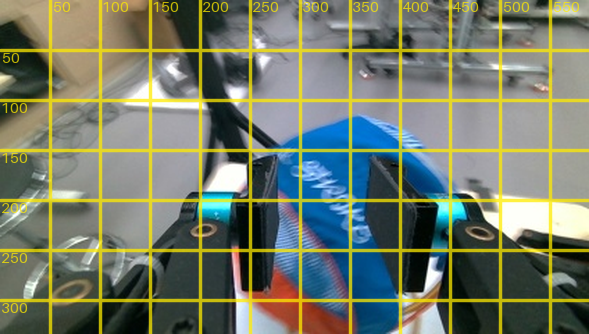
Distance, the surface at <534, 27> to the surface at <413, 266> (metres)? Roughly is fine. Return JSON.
{"result_m": 2.6}
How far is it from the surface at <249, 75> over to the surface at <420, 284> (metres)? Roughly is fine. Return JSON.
{"result_m": 2.0}
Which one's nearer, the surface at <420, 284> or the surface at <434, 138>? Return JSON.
{"result": "surface at <420, 284>"}
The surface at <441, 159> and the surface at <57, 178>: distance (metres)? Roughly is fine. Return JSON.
{"result_m": 2.0}
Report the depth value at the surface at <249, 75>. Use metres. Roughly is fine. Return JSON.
{"result_m": 2.0}
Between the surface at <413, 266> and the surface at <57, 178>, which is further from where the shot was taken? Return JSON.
{"result": "surface at <57, 178>"}
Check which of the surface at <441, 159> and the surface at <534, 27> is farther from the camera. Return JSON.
{"result": "surface at <534, 27>"}
